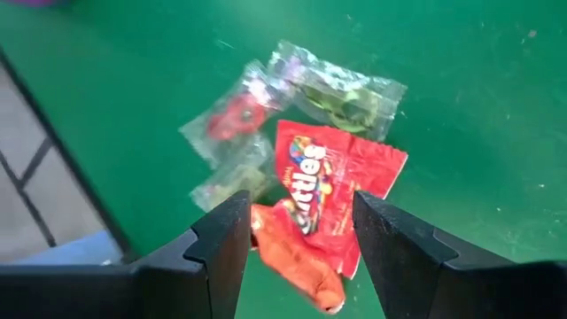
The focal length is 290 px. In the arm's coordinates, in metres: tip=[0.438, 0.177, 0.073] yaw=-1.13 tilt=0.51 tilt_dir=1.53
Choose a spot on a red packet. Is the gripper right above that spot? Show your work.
Red packet: pixel (331, 164)
Spot straight below the gripper: (347, 179)
Error right in the image ≈ -0.009 m
Error up in the image ≈ 0.007 m
Image right, in the arm's axes = (cos(yaw), sin(yaw)) = (cos(-1.13), sin(-1.13)) = (0.427, -0.904)
Image up, in the arm's axes = (-sin(yaw), cos(yaw)) = (0.904, 0.427)
Move = error right * image right + error up * image up = -0.009 * (0.427, -0.904) + 0.007 * (0.904, 0.427) = (0.002, 0.011) m
Goal = tip + move = (0.438, 0.177) + (0.002, 0.011) = (0.440, 0.188) m
Distance to move = sqrt(0.002^2 + 0.011^2) = 0.011 m
Lined up (within 0.02 m)? 0.011 < 0.02, so yes
